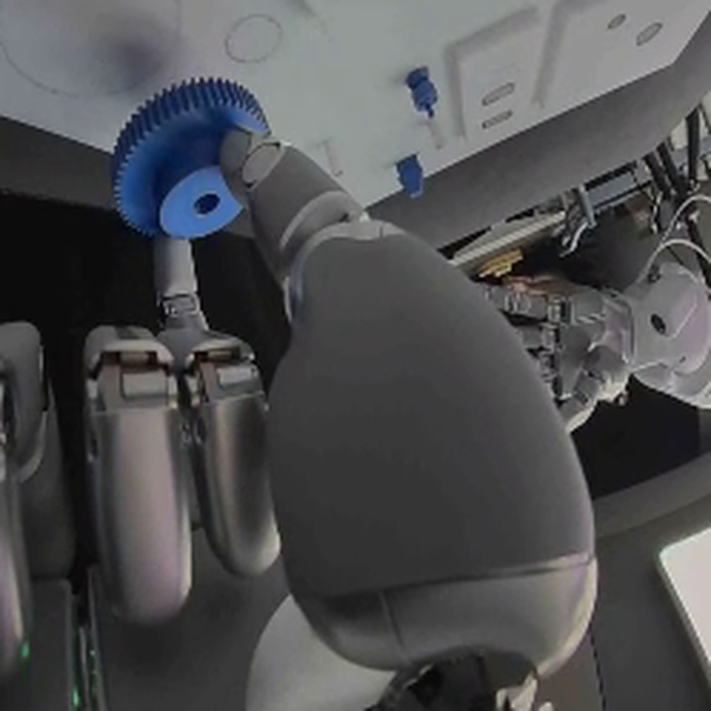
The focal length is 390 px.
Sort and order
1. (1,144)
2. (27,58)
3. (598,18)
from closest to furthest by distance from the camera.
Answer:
1. (27,58)
2. (1,144)
3. (598,18)

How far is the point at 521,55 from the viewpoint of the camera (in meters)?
0.184

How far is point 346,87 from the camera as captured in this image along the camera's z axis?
6.78 inches

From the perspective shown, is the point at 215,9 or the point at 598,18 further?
the point at 598,18

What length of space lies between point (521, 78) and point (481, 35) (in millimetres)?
61

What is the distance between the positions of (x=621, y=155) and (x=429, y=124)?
1.712 ft

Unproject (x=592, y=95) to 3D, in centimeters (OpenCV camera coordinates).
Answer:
(21.1, -16.5, 27.0)

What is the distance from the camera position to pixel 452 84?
0.201 metres

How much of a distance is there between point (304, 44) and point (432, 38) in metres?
0.066

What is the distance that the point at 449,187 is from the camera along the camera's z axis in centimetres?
40.6

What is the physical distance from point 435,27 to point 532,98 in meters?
0.140

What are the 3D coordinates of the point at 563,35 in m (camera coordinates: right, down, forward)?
(0.124, -0.135, 0.171)

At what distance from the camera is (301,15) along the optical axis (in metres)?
0.119

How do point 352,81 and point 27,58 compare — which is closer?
point 27,58

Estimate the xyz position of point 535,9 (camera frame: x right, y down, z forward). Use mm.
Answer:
(99, -134, 155)

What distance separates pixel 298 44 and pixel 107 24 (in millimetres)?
76

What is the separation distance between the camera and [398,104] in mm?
205

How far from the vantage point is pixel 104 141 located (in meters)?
0.132

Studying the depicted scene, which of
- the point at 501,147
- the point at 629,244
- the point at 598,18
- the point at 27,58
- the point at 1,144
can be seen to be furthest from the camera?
the point at 629,244

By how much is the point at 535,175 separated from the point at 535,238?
53.44 inches

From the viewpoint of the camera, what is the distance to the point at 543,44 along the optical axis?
0.183 m

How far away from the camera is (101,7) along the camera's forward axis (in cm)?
7.8
